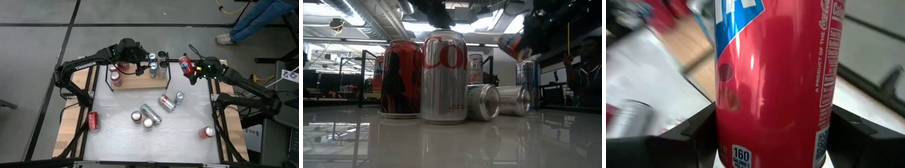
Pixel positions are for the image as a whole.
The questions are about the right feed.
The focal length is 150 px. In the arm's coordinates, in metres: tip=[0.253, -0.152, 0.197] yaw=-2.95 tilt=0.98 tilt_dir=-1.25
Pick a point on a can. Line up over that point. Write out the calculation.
Can: at (779, 79)
Going straight down, the gripper lands at: (769, 109)
Error right in the picture ≈ 0.009 m
Error up in the picture ≈ -0.010 m (measured in the arm's xy plane; from this camera angle, the point appears above the landing spot)
Picture right, in the arm's axes = (cos(yaw), sin(yaw)) = (cos(-2.95), sin(-2.95)) = (-0.982, -0.190)
Picture up, in the arm's axes = (-sin(yaw), cos(yaw)) = (0.190, -0.982)
Move = error right × picture right + error up × picture up = 0.009 × (-0.982, -0.190) + (-0.010) × (0.190, -0.982) = (-0.011, 0.008) m
Goal = tip + move = (0.253, -0.152) + (-0.011, 0.008) = (0.242, -0.144) m
Distance to move = √((-0.011)² + 0.008²) = 0.014 m
Lined up before the move (within 0.02 m)? 0.014 < 0.02, so yes
